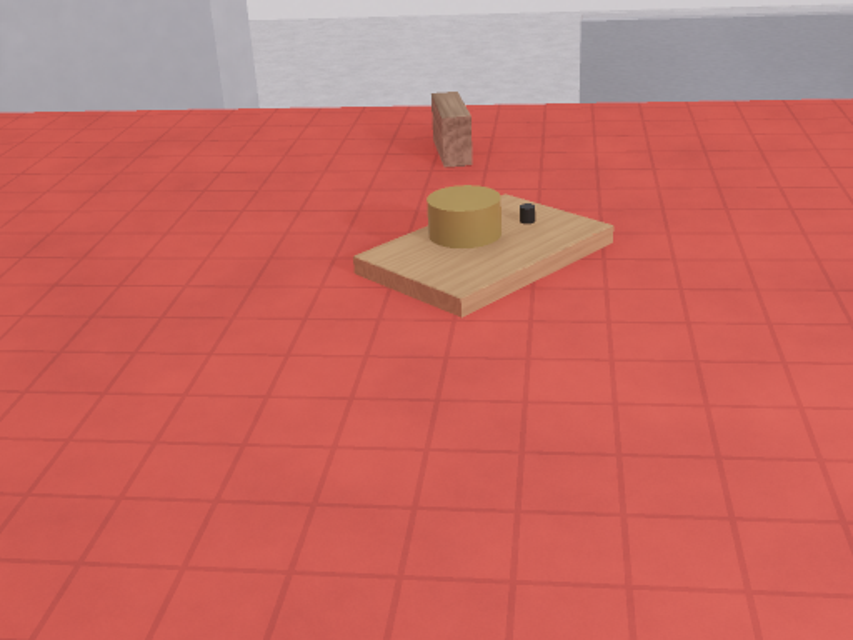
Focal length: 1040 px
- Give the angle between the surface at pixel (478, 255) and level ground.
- 1 degree.
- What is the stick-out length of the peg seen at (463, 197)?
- 2.1 centimetres.
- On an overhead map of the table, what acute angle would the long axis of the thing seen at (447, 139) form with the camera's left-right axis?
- 84 degrees.
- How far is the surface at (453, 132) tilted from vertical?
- 0 degrees.
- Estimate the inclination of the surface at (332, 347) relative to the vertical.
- 90 degrees.
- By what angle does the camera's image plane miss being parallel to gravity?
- 27 degrees.
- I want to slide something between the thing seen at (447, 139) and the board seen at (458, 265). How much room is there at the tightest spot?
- 8.5 centimetres.
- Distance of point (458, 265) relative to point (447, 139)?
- 18.2 centimetres.
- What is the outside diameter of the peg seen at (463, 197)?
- 3.9 centimetres.
